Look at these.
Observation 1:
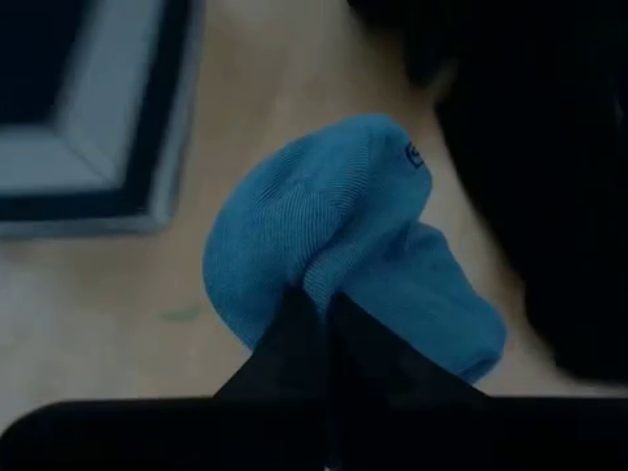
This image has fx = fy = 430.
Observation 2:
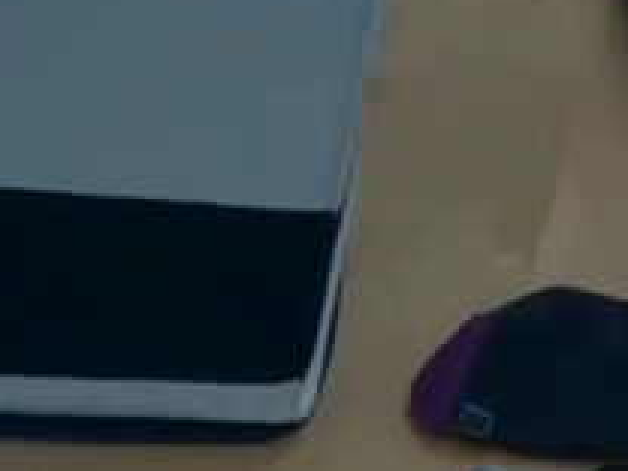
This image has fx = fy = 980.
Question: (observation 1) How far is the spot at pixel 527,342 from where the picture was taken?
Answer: Relative to the camera, the spot at pixel 527,342 sits at a depth of 278 mm.

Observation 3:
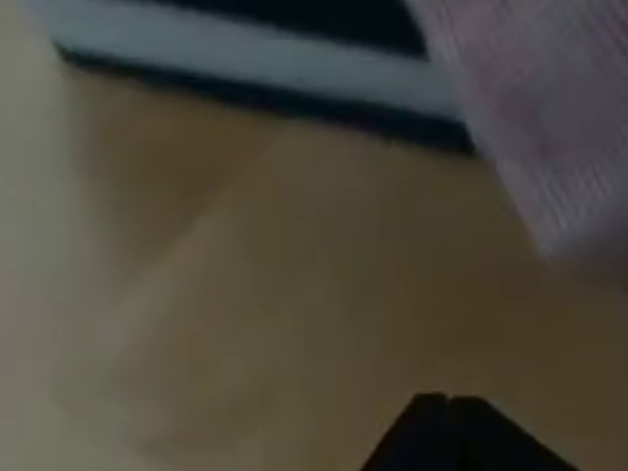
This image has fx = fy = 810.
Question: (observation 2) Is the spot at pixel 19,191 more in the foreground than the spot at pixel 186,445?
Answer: Yes.

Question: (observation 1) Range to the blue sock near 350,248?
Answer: From the look of it, the blue sock near 350,248 is 113 mm from the camera.

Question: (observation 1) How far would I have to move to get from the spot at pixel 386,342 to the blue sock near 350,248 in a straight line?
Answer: As the crow flies, the spot at pixel 386,342 to the blue sock near 350,248 is 38 mm.

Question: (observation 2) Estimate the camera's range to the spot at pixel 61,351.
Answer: The spot at pixel 61,351 is at a depth of 287 mm.

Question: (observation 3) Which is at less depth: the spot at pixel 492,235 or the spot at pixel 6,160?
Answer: Looking at the spot at pixel 492,235 and the spot at pixel 6,160, what sits nearer the lens is the spot at pixel 492,235.

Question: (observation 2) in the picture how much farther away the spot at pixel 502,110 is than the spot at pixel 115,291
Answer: From the viewpoint, the spot at pixel 502,110 is farther than the spot at pixel 115,291 by approximately 190 mm.

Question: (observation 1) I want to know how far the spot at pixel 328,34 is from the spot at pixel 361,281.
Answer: Between the spot at pixel 328,34 and the spot at pixel 361,281, the distance is 350 mm.

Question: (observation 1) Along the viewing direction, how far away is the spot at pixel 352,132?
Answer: The spot at pixel 352,132 appears at a camera distance of 119 mm.

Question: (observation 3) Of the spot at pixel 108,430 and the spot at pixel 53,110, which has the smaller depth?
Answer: Out of the spot at pixel 108,430 and the spot at pixel 53,110, closest to the camera is the spot at pixel 108,430.

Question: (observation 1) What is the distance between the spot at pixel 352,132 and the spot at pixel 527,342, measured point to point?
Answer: The actual distance between the spot at pixel 352,132 and the spot at pixel 527,342 is close to 225 mm.

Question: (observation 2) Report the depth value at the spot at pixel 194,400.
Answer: Looking through the camera, the spot at pixel 194,400 is about 299 mm away.

